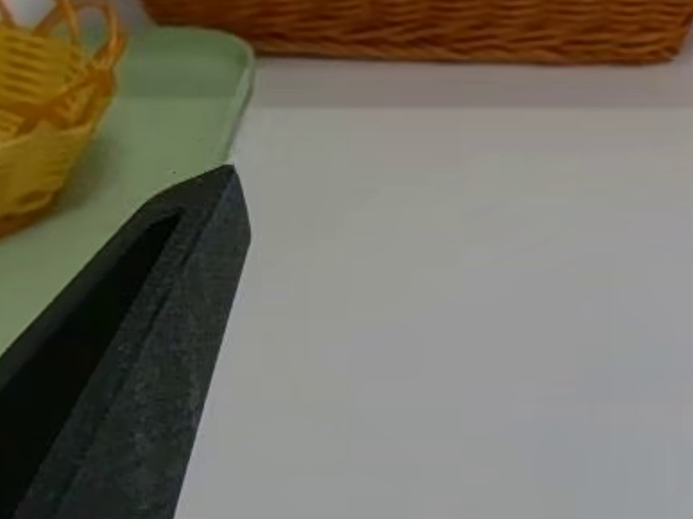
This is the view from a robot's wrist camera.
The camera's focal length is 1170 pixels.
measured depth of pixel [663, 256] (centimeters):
36.7
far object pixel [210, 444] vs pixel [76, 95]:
pixel [76, 95]
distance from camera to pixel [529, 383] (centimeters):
32.0
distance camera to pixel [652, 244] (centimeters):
37.3
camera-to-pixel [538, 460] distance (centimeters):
29.6
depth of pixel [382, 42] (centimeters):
49.3
